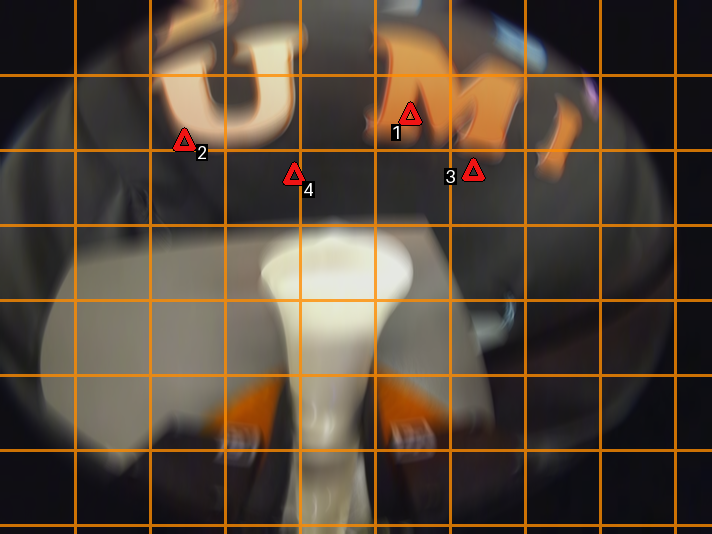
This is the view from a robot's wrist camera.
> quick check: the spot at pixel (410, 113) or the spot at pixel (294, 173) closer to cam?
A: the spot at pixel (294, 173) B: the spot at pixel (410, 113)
B
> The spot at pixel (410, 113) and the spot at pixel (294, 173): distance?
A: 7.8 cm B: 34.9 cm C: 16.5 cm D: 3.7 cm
B
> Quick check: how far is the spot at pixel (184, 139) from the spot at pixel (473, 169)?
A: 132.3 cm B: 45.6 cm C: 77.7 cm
C
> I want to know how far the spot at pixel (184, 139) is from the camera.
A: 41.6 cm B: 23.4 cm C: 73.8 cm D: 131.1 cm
A
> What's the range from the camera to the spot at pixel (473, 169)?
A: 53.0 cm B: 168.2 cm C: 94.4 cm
A
